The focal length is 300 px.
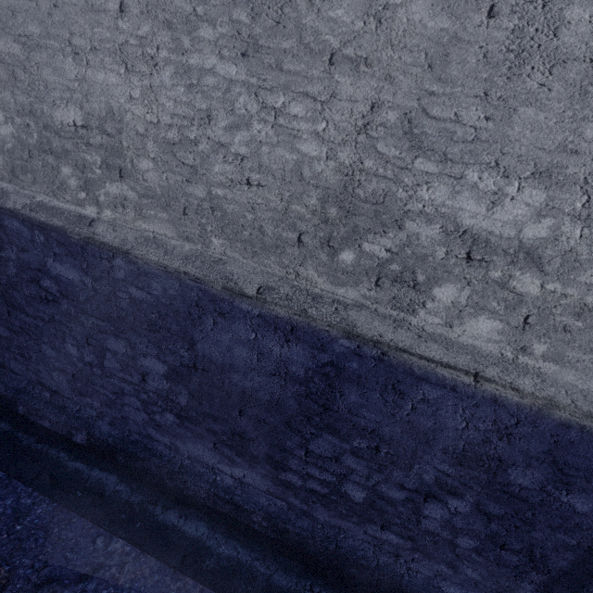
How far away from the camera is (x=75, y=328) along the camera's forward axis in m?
2.80

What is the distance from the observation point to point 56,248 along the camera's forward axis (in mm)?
2613

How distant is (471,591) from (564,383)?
6.59ft

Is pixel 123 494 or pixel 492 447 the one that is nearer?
pixel 492 447

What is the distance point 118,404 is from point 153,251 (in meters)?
1.65

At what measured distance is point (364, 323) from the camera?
2143mm

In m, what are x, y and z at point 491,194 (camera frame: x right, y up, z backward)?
(1.21, 0.63, -1.83)

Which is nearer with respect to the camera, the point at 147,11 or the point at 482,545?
the point at 147,11

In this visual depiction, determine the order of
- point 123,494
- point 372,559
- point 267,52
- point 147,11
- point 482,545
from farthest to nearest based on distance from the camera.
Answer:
point 123,494
point 372,559
point 482,545
point 147,11
point 267,52

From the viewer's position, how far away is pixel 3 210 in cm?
266

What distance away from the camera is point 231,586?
2.49 m

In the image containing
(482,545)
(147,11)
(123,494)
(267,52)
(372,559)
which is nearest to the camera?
(267,52)

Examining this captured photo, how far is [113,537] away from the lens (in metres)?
2.60

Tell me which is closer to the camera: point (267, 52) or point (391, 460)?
point (267, 52)

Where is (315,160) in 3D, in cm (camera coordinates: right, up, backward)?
(13, 94, -205)

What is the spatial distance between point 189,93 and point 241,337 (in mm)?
1852

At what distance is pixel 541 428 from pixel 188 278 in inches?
105

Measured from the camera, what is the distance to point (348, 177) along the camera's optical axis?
6.64 feet

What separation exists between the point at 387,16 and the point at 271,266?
5.59 feet

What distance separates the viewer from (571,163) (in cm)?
170

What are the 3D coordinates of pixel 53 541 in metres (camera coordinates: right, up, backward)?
(-2.02, -2.03, -2.46)

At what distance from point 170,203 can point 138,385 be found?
1711 mm

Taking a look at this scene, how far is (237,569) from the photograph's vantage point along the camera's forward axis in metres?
2.61
